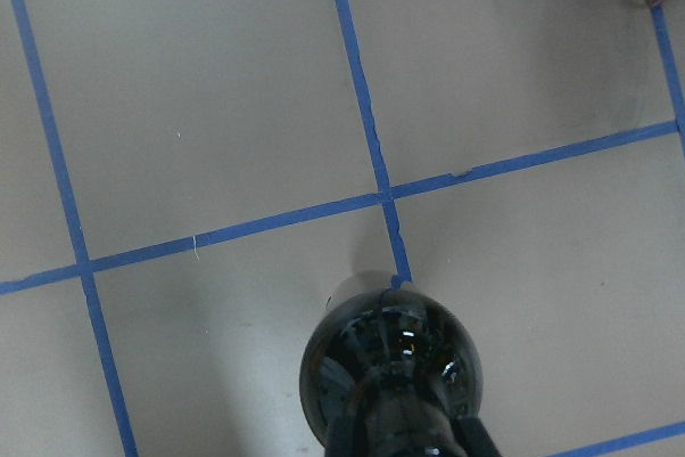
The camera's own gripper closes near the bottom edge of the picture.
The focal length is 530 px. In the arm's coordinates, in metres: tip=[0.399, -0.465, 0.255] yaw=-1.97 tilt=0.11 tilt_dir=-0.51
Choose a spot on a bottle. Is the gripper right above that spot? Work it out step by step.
Bottle: pixel (393, 369)
Where the gripper would land: (406, 448)
Error right in the image ~ -0.003 m
Error up in the image ~ 0.019 m
Image right, in the arm's axes = (cos(yaw), sin(yaw)) = (cos(-1.97), sin(-1.97)) = (-0.389, -0.921)
Image up, in the arm's axes = (-sin(yaw), cos(yaw)) = (0.921, -0.389)
Move = error right * image right + error up * image up = -0.003 * (-0.389, -0.921) + 0.019 * (0.921, -0.389) = (0.019, -0.005) m
Target = tip + move = (0.399, -0.465) + (0.019, -0.005) = (0.418, -0.470) m
Distance to move = sqrt(0.019**2 + (-0.005)**2) = 0.01965 m
Lined up (within 0.02 m)? 0.01965 < 0.02, so yes
